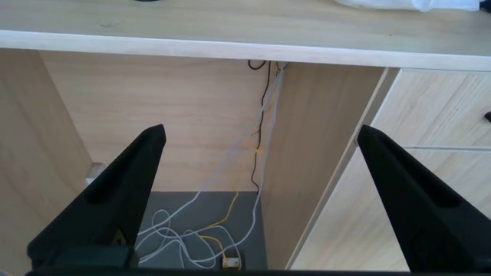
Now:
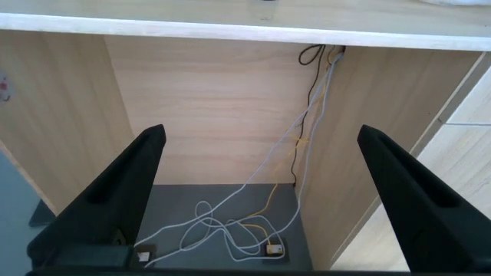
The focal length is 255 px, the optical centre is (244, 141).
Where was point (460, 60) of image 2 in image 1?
[369, 75]
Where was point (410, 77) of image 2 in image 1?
[335, 90]
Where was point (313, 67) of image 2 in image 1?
[264, 72]
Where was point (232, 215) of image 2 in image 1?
[190, 225]
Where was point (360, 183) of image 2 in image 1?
[299, 202]
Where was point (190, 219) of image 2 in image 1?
[146, 229]
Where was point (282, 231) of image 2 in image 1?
[240, 244]
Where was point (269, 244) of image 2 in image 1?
[224, 257]
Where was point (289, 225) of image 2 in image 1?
[247, 236]
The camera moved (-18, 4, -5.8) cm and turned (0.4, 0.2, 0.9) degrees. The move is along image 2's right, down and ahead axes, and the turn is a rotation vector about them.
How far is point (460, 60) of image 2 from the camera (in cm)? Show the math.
Same point in image 1: (369, 75)
Lens distortion: small
Corrected for the turn = (369, 75) rotated by (-0.4, -0.2, -0.9) degrees = (367, 75)
Parallax in x = 367 − 460 = -93 px
Pixels from centre = 367 − 244 = 123 px
Depth = (focal length × move right − pixels from centre × move ahead) / parallax = (255 × (-18) − 123 × (-5.8)) / (-93) = (-4590 − (-713.4)) / (-93) = -3876.6 / (-93) = 41.7 cm
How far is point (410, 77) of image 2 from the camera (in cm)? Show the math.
Same point in image 1: (335, 90)
Lens distortion: small
Corrected for the turn = (335, 90) rotated by (-0.4, -0.2, -0.9) degrees = (333, 90)
Parallax in x = 333 − 410 = -77 px
Pixels from centre = 333 − 244 = 89 px
Depth = (focal length × move right − pixels from centre × move ahead) / parallax = (255 × (-18) − 89 × (-5.8)) / (-77) = (-4590 − (-516.2)) / (-77) = -4073.8 / (-77) = 52.9 cm
